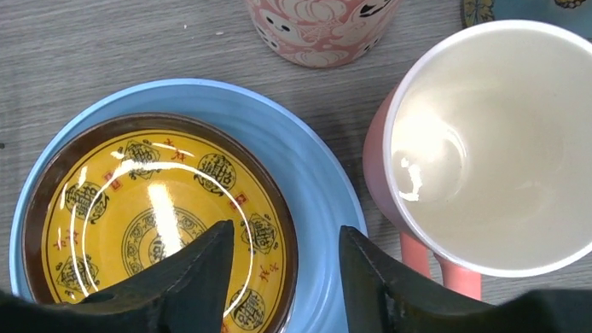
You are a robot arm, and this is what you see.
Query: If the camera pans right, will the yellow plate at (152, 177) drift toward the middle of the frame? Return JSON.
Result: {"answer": "no"}
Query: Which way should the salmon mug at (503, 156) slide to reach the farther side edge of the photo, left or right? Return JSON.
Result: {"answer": "left"}
